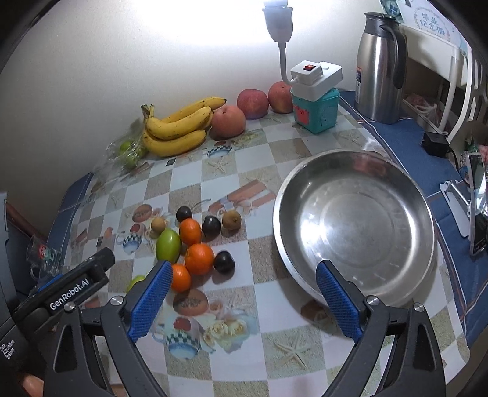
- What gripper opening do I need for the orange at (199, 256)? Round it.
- 4 centimetres
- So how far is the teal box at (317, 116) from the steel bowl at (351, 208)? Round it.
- 18 centimetres
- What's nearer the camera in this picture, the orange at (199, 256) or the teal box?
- The orange
